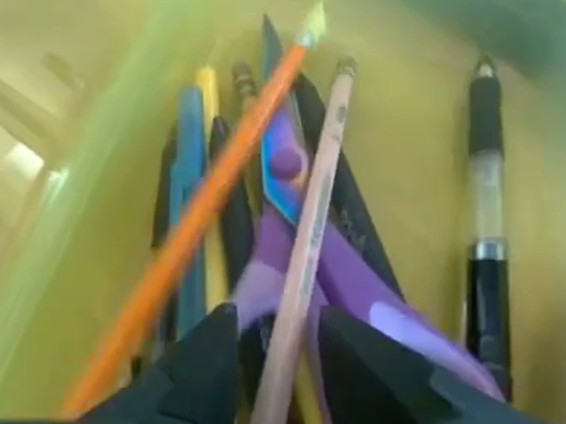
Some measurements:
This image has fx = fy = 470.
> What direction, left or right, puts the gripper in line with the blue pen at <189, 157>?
The blue pen at <189, 157>? left.
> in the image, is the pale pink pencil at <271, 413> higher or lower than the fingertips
The pale pink pencil at <271, 413> is lower in the image.
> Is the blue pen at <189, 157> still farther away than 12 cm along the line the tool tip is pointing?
nope
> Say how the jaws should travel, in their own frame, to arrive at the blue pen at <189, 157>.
The gripper should go 2.5 cm to the left, 3.3 cm up and 5.1 cm forward.
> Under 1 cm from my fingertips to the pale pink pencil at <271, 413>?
nope
